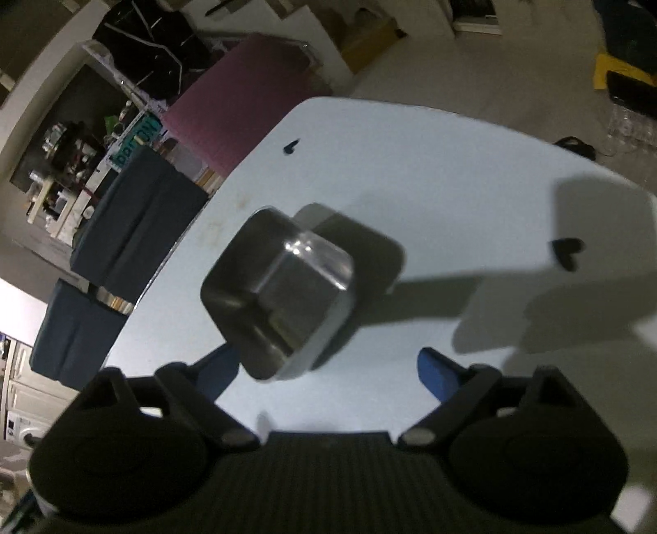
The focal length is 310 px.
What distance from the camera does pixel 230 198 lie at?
368mm

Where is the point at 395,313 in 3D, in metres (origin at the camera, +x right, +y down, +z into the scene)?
(0.040, 0.022, 0.194)

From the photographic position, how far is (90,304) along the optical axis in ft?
2.141

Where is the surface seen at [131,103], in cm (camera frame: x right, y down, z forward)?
(-120.1, -103.9, 126.5)

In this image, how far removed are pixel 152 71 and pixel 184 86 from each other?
8.75 inches

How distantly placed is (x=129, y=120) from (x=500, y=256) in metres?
1.938

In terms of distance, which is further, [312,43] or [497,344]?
[312,43]

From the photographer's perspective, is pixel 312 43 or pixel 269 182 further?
pixel 312 43

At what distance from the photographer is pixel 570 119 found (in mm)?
916

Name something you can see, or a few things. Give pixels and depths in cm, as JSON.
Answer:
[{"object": "pale table", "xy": [452, 185], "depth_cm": 21.3}, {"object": "steel tray", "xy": [279, 288], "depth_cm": 25.7}]

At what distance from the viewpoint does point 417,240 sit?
20.9 centimetres

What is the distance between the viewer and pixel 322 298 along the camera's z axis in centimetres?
23.1

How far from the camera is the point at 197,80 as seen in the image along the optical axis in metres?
1.196

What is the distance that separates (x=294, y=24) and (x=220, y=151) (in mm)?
1036

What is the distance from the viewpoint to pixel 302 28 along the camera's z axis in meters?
1.484

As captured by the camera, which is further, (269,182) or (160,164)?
(160,164)

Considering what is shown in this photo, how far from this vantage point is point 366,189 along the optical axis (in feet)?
0.838

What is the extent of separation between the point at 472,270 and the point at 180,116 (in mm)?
1595
